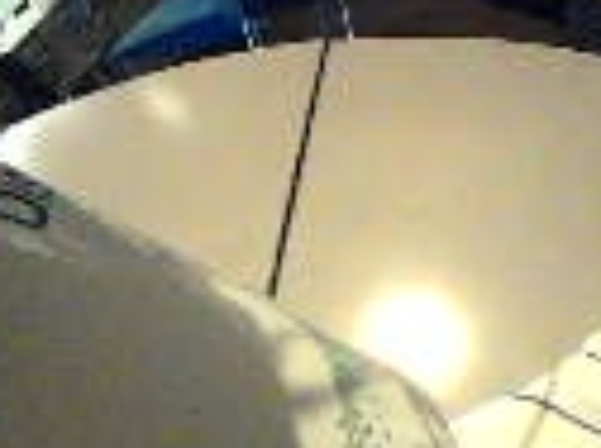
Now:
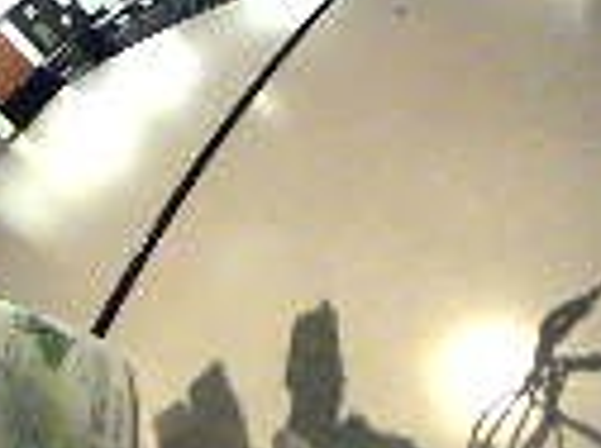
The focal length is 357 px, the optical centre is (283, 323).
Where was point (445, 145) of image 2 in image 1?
[436, 242]
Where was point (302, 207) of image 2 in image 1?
[370, 282]
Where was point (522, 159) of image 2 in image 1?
[474, 249]
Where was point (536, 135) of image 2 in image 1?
[479, 233]
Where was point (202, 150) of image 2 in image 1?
[278, 237]
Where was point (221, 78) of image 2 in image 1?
[255, 166]
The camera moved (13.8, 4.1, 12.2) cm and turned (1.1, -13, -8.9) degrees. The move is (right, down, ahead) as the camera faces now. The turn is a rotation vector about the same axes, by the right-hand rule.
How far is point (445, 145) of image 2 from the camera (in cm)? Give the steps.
Match in image 1: (436, 242)
Lens distortion: too large to triangulate
Depth ≈ 14.4 cm
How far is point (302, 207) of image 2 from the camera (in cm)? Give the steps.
Match in image 1: (370, 282)
Lens distortion: small
Without the rotation = (370, 282) rotated by (-1.1, 13, 8.9) degrees = (467, 307)
Disparity in x = 467 - 302 = 165 px
Pixels from centre = 467 - 283 = 184 px
Depth = (focal length * move right - pixels from centre * move ahead) / disparity = (357 * 13.8 - 184 * 12.2) / 165 = (4926.6 - 2244.8) / 165 = 2681.8 / 165 = 16.3 cm
